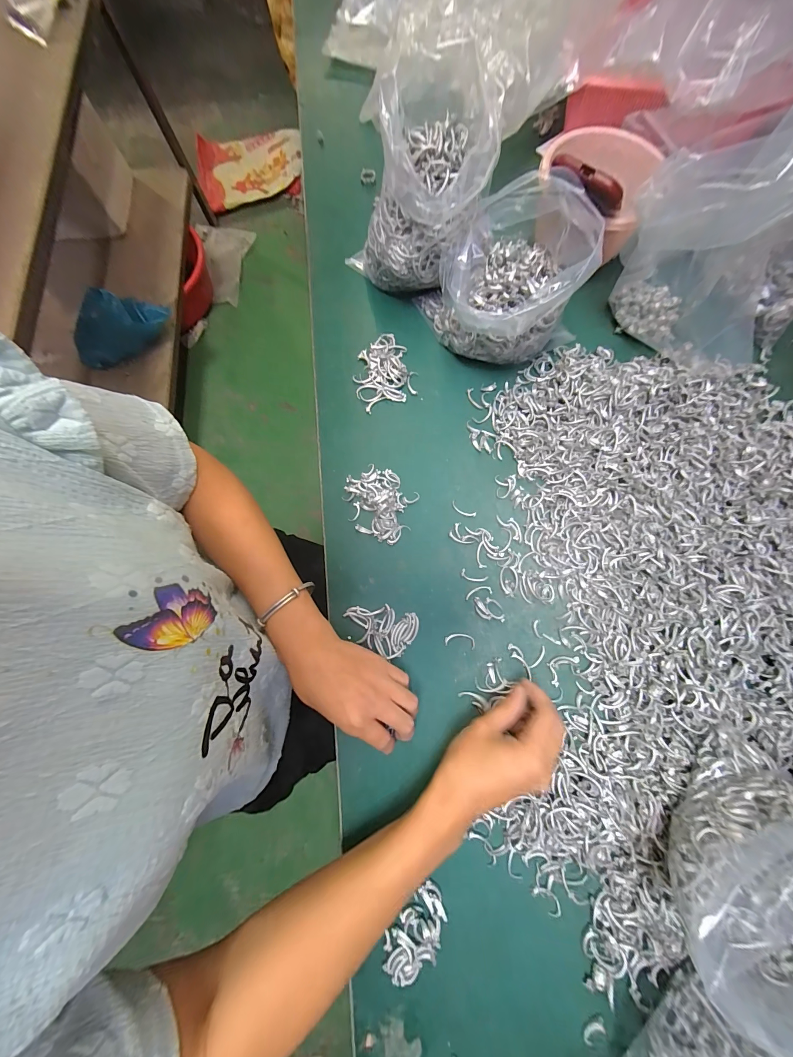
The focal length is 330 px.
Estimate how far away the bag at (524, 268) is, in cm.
36.8
